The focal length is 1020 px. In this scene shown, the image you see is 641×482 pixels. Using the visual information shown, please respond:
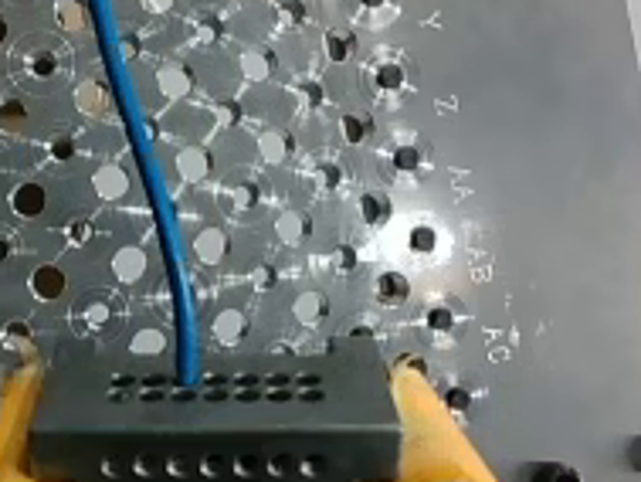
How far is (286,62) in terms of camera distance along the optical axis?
24.3 cm

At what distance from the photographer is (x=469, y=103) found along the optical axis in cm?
25.4

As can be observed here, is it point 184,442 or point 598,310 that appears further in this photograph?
point 598,310

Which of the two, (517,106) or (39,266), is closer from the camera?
(39,266)

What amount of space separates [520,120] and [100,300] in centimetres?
11.0

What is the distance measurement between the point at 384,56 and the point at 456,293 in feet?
0.20

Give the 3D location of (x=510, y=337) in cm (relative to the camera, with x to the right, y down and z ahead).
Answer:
(4.6, 2.4, 25.6)

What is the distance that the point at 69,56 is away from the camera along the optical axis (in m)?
0.23

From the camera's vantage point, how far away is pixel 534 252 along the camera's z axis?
25.7cm

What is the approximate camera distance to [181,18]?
0.24 meters

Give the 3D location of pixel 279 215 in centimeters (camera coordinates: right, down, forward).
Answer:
(-1.0, -0.6, 24.3)

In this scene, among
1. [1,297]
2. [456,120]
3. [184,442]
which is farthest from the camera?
[456,120]

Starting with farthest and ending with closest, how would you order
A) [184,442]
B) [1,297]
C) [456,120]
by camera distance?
[456,120], [1,297], [184,442]

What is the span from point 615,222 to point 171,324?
112 millimetres

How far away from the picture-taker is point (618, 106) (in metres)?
0.26

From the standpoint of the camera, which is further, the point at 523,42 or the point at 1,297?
the point at 523,42

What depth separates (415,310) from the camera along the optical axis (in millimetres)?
251

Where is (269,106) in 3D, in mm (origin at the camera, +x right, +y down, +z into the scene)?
(-12, -32, 243)

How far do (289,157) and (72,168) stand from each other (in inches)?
2.02

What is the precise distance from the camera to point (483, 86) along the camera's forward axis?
254 millimetres

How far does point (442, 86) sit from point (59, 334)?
10.9 centimetres

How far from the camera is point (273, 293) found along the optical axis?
243 mm
